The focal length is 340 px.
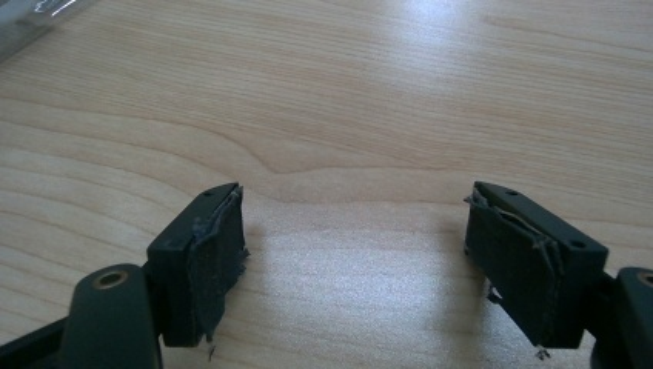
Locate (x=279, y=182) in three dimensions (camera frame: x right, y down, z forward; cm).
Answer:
(-1.7, -0.1, 12.2)

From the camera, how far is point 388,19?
0.164 meters

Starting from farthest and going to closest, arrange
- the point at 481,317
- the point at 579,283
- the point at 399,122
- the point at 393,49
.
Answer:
the point at 393,49 > the point at 399,122 > the point at 481,317 > the point at 579,283

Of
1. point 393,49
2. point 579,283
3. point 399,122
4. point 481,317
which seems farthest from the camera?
point 393,49

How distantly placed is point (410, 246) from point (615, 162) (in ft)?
0.287

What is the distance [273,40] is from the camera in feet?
0.516

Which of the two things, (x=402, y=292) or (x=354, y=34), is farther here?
(x=354, y=34)

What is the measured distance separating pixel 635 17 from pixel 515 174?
122mm

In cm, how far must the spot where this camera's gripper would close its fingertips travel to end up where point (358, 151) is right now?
2.5

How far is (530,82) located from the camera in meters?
0.144

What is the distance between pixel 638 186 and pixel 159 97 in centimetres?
18.9

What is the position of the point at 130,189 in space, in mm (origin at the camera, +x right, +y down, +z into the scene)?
(-71, 2, 121)

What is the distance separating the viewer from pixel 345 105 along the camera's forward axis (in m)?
0.139

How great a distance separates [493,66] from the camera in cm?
14.9

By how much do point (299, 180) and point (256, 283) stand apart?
0.127 ft

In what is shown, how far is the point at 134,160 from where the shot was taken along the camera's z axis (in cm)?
12.6

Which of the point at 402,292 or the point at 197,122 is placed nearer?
the point at 402,292

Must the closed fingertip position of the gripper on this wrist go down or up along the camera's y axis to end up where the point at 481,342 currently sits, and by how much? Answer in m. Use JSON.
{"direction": "down", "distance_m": 0.039}

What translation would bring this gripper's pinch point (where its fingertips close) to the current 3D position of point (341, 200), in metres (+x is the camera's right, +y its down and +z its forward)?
(-0.003, -0.001, 0.006)

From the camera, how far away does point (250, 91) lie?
0.468 ft

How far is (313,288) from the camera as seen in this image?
10.4 centimetres

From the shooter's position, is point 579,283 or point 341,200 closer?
point 579,283

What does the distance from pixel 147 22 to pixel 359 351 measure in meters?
0.176

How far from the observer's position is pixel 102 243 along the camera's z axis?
111 mm

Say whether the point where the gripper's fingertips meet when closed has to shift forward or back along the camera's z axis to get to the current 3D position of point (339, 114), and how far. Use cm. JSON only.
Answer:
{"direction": "forward", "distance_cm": 2.4}

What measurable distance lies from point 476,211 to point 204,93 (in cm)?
11.6

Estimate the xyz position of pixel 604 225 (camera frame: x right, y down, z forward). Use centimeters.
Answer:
(9.6, 1.4, 11.4)
